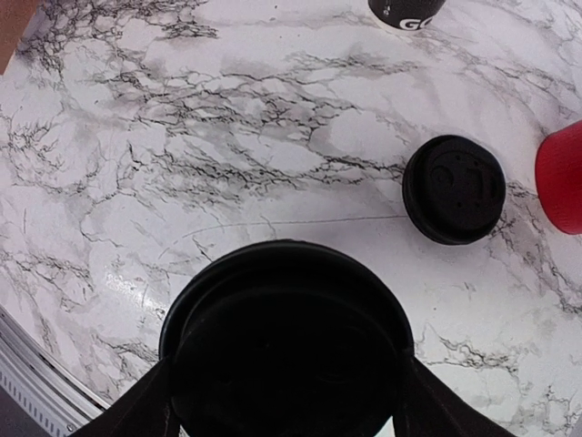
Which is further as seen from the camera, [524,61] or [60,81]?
[60,81]

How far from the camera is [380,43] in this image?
0.833 feet

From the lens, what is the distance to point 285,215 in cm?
24.9

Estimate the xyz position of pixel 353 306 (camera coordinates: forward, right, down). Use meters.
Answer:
(0.084, 0.019, 0.025)

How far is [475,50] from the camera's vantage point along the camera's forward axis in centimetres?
24.5

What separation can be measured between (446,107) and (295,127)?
0.455 feet

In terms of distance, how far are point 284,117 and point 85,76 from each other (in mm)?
239

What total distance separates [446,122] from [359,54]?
3.92 inches

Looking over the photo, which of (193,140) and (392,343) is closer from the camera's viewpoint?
(392,343)

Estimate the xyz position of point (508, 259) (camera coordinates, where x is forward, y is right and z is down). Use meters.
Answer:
(0.228, 0.200, 0.038)

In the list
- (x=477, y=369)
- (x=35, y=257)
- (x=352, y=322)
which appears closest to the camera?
(x=352, y=322)

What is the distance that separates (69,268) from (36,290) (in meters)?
0.065

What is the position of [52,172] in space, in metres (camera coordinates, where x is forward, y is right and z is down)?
(0.275, -0.251, -0.047)

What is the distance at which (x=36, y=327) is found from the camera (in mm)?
264

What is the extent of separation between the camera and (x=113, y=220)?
26.3 centimetres

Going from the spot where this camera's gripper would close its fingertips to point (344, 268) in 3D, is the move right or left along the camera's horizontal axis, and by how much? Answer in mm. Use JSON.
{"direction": "right", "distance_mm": 17}

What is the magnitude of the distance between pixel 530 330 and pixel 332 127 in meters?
0.266

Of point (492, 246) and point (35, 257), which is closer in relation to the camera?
point (492, 246)

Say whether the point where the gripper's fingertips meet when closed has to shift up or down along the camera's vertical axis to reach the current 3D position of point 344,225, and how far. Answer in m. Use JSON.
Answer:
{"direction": "up", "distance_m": 0.044}

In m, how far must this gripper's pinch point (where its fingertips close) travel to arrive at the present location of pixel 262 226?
0.163

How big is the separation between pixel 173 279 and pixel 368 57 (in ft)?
0.855

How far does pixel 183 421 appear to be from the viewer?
8.3cm

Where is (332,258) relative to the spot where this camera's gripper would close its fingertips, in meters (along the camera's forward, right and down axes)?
(0.000, 0.014, -0.039)

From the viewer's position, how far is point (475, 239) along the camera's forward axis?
0.212m

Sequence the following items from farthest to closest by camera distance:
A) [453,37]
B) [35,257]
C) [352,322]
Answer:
[35,257] → [453,37] → [352,322]

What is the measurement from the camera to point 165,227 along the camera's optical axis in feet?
0.843

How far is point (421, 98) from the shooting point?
0.247 meters
